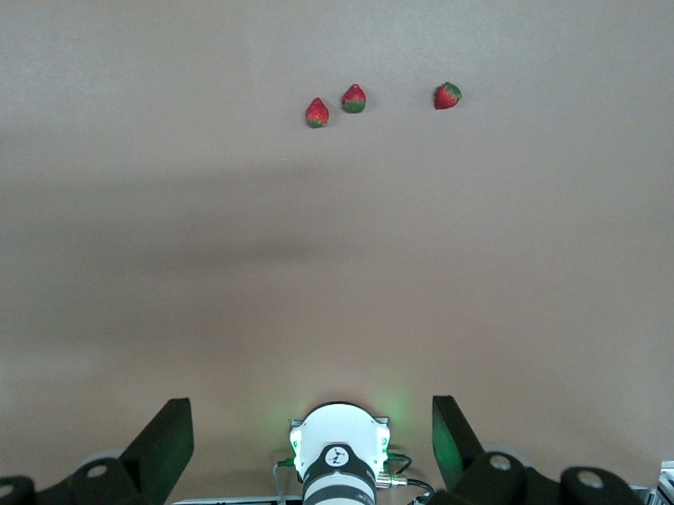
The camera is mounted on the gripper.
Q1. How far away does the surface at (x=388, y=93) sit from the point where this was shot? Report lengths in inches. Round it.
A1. Roughly 22in

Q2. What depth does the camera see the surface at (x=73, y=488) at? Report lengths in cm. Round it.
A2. Roughly 10cm

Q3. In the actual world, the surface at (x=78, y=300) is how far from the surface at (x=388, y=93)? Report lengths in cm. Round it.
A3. Roughly 61cm

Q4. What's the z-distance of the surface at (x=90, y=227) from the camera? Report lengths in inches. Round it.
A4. Roughly 25in

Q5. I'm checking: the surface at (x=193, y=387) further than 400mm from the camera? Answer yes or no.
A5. Yes

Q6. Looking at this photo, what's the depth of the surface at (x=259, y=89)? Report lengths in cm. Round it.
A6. Roughly 57cm

